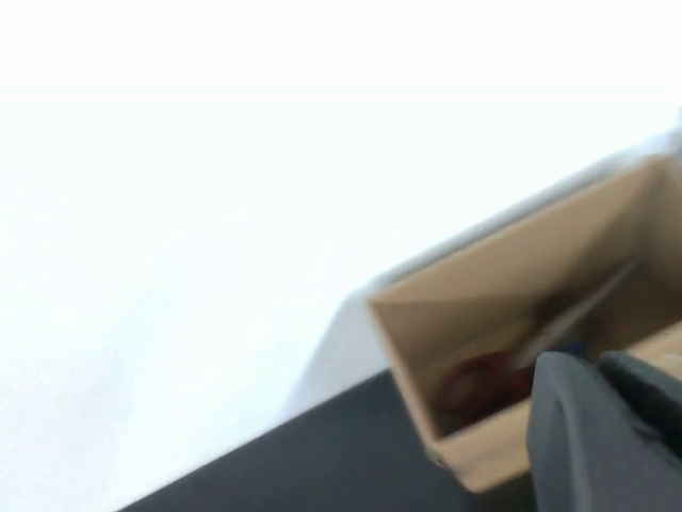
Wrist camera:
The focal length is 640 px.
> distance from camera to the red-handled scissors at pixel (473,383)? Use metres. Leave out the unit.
0.498
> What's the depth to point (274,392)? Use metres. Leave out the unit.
0.527
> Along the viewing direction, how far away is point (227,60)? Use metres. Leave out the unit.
0.304
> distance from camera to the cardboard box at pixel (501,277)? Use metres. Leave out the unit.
0.463
